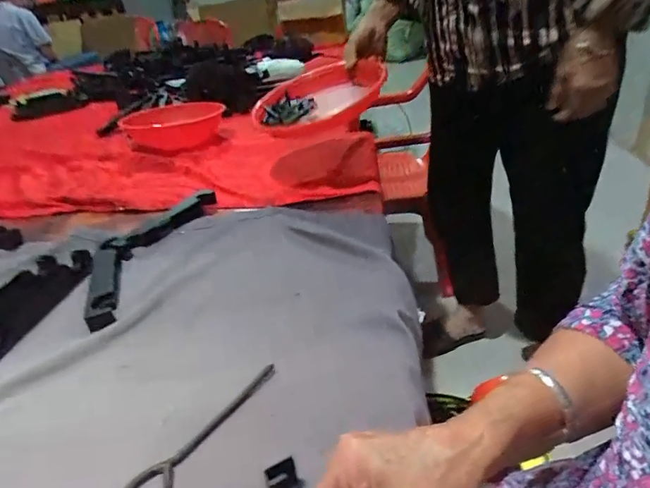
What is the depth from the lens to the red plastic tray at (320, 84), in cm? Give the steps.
Opposite edges: (252, 120), (387, 78)
Physical span across the view: about 26.0 cm
Span in the image = sqrt((387 - 252)^2 + (120 - 78)^2) = 141 px
Focal length: about 450 px
Depth = focal length * physical span / span in the image = 450 * 26.0 / 141 = 83.0 cm
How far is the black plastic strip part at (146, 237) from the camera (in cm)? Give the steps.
Opposite edges: (211, 190), (90, 332)
Physical span across the view: about 27.1 cm
Span in the image = sqrt((211 - 90)^2 + (332 - 190)^2) = 187 px
Depth = focal length * physical span / span in the image = 450 * 27.1 / 187 = 65.2 cm
